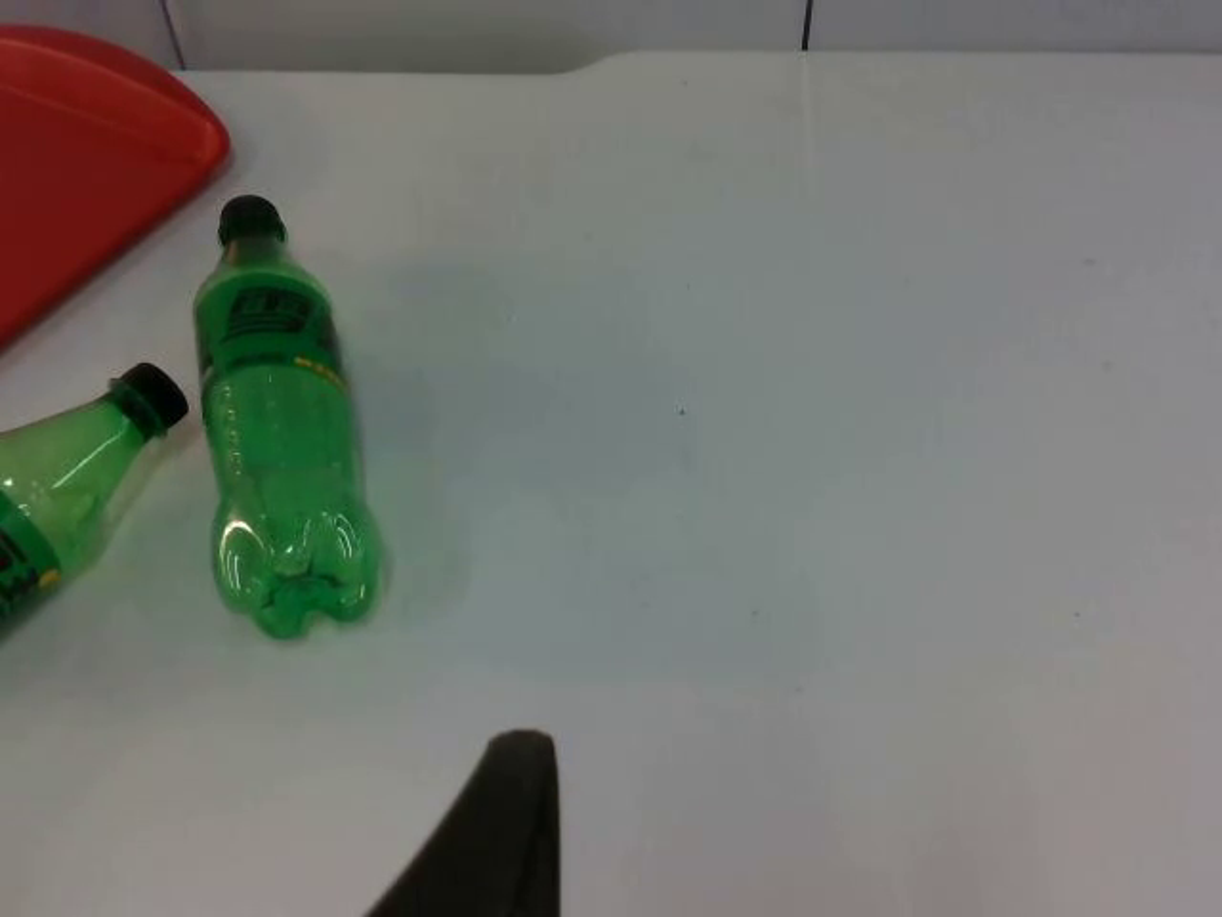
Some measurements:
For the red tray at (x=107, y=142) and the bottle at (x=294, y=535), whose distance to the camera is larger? The red tray.
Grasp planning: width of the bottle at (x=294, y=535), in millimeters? Approximately 55 mm.
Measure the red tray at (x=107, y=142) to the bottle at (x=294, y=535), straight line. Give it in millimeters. Approximately 356 mm.
